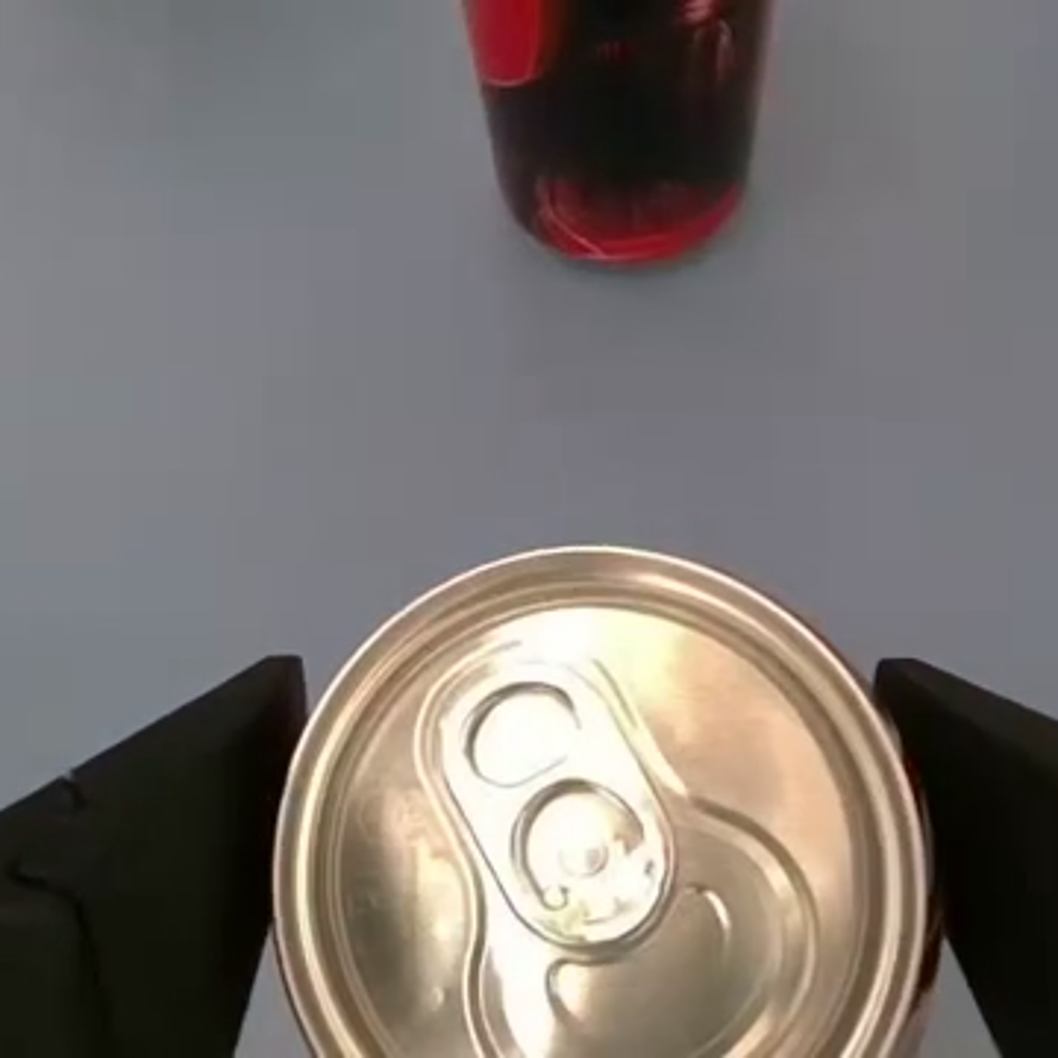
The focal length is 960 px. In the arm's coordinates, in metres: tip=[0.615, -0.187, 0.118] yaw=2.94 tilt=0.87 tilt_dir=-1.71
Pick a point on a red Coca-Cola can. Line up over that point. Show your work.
Red Coca-Cola can: at (601, 809)
Spot straight below the gripper: (593, 702)
Error right in the image ≈ 0.000 m
Error up in the image ≈ -0.017 m
Image right, in the arm's axes = (cos(yaw), sin(yaw)) = (cos(2.94), sin(2.94)) = (-0.980, 0.200)
Image up, in the arm's axes = (-sin(yaw), cos(yaw)) = (-0.200, -0.980)
Move = error right * image right + error up * image up = 0.000 * (-0.980, 0.200) + (-0.017) * (-0.200, -0.980) = (0.003, 0.017) m
New position = tip + move = (0.615, -0.187) + (0.003, 0.017) = (0.618, -0.170) m
Length of the move = sqrt(0.003^2 + 0.017^2) = 0.017 m
Lined up to begin with (within 0.02 m)? 0.017 < 0.02, so yes
